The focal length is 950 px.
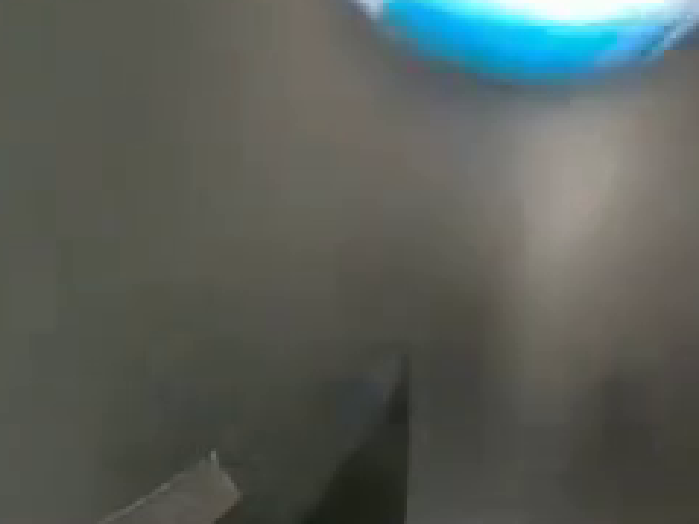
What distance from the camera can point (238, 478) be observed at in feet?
0.241

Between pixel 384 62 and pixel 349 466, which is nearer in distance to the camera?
pixel 349 466

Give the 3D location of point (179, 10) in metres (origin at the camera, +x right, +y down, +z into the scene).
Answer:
(-0.027, -0.041, 0.157)

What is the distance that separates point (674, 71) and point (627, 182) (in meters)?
0.020

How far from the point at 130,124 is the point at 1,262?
0.029 meters

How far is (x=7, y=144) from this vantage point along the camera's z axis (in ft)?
0.518

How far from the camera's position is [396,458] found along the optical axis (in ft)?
0.307

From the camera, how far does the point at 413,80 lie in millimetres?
153

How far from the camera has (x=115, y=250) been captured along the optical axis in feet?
0.513

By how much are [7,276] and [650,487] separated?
4.22 inches

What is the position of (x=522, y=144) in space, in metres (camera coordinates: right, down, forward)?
(0.028, -0.019, 0.152)

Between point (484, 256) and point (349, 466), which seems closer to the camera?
point (349, 466)

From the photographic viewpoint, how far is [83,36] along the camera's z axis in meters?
0.157

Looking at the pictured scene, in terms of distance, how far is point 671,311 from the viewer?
149mm

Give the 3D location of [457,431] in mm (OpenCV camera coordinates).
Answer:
(18, 27, 151)

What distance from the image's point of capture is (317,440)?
0.262ft

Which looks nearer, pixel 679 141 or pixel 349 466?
pixel 349 466

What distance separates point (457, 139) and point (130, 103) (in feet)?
0.173

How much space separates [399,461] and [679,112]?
0.086 meters

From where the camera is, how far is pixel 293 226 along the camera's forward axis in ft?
0.506
